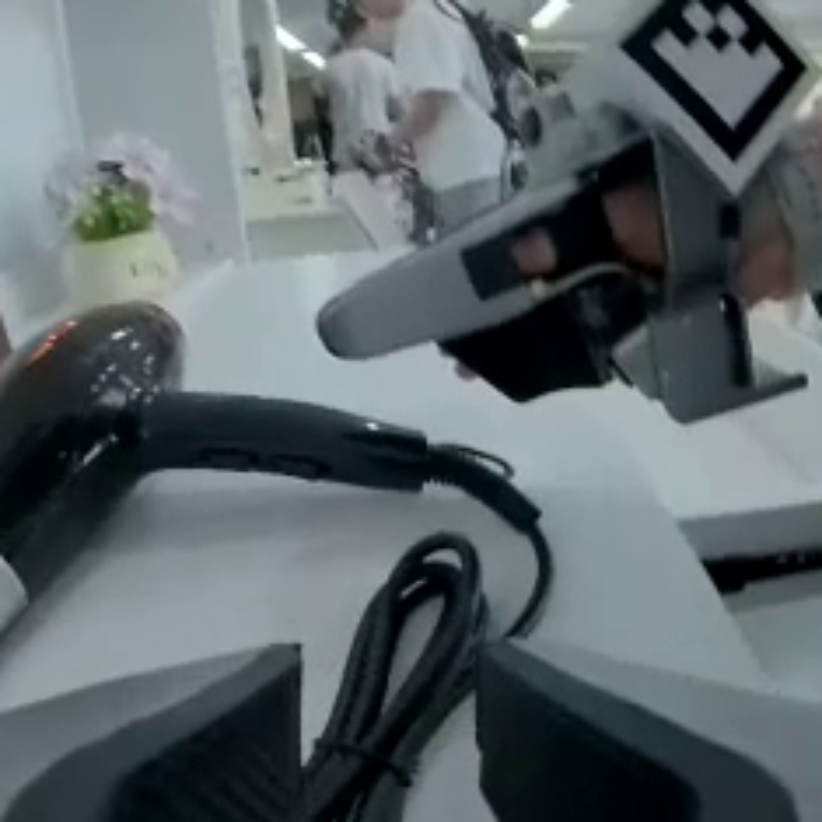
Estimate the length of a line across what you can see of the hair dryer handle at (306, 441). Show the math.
Physical size ~ 12.9 cm
Endpoints: (141, 428), (431, 452)
Size in the image = sqrt((431 - 141)**2 + (452 - 428)**2) = 291 px
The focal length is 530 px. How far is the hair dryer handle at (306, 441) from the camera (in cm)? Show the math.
Depth = focal length * physical size / size in the image = 530 * 12.9 / 291 = 23.5 cm
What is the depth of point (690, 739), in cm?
6.2
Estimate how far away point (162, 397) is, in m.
0.230
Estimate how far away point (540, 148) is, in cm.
19.6
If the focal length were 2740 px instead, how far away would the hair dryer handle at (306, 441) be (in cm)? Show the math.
Depth = focal length * physical size / size in the image = 2740 * 12.9 / 291 = 121.5 cm
